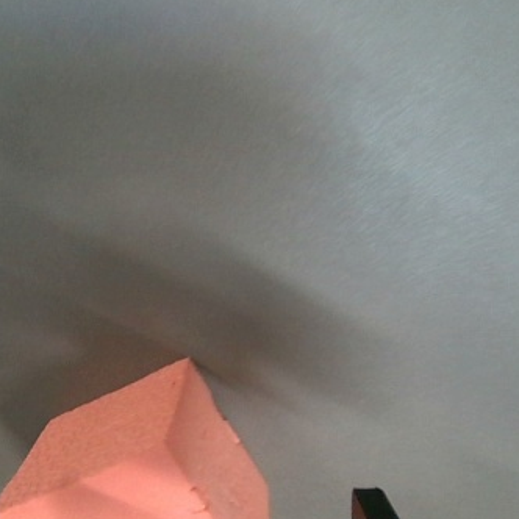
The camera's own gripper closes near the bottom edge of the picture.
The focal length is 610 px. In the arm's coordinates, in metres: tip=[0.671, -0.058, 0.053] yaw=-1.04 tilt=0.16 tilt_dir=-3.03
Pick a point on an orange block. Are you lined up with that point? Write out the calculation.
Orange block: at (135, 507)
Going straight down, the gripper lands at: (176, 511)
Offset right in the picture ≈ -0.009 m
Offset up in the picture ≈ 0.006 m
Picture right, in the arm's axes = (cos(yaw), sin(yaw)) = (cos(-1.04), sin(-1.04)) = (0.506, -0.862)
Picture up, in the arm's axes = (-sin(yaw), cos(yaw)) = (0.862, 0.506)
Move = offset right × picture right + offset up × picture up = -0.009 × (0.506, -0.862) + 0.006 × (0.862, 0.506) = (0.001, 0.011) m
New position = tip + move = (0.671, -0.058) + (0.001, 0.011) = (0.672, -0.047) m
Distance to move = √(0.001² + 0.011²) = 0.011 m
Lined up (within 0.02 m)? 0.011 < 0.02, so yes
